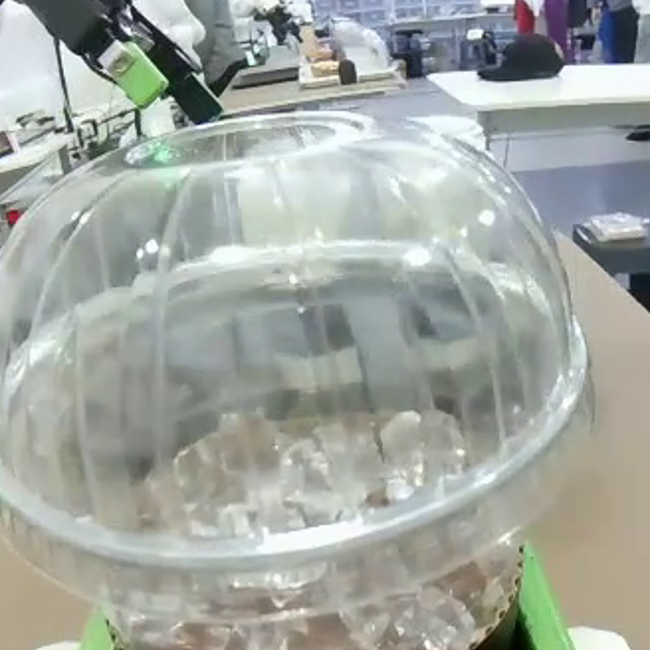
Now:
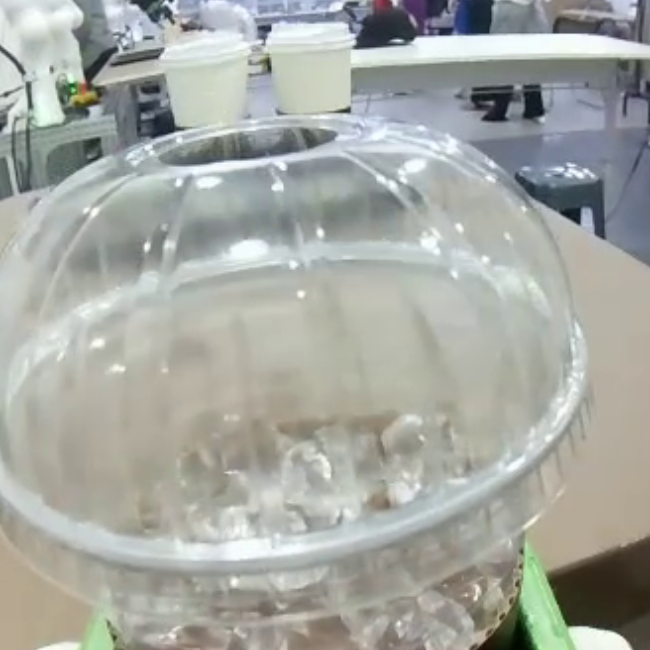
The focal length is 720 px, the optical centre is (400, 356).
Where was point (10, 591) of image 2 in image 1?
out of view
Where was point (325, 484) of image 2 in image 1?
moved
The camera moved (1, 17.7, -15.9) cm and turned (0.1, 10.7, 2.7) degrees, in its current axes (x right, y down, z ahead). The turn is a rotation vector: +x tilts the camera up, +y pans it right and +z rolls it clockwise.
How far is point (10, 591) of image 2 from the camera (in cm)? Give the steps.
Match in image 1: out of view, so can't triangulate
Estimated depth ≈ 27.8 cm
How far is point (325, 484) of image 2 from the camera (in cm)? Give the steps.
Match in image 1: it moved, so can't triangulate
Estimated depth ≈ 8.4 cm
